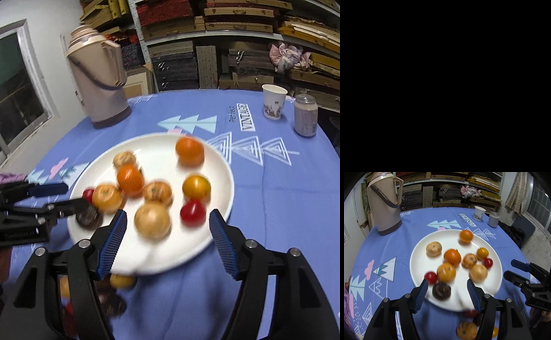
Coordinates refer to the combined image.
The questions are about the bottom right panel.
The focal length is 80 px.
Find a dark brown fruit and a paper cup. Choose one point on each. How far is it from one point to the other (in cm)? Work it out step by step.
Dark brown fruit: pixel (441, 291), depth ≈ 14.8 cm
Paper cup: pixel (478, 213), depth ≈ 39.7 cm
Offset in the image plane ≈ 39.7 cm
Depth offset = 39.7 - 14.8 = 24.9 cm
Distance = √(offset in the image plane² + depth offset²) = √(39.7² + 24.9²) = 46.9 cm
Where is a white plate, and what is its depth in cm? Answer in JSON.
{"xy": [421, 265], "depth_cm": 20.3}
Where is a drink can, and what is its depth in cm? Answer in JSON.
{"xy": [493, 219], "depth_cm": 36.5}
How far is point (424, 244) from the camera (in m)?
0.231
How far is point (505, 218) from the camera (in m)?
1.133
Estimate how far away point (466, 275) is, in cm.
20.4
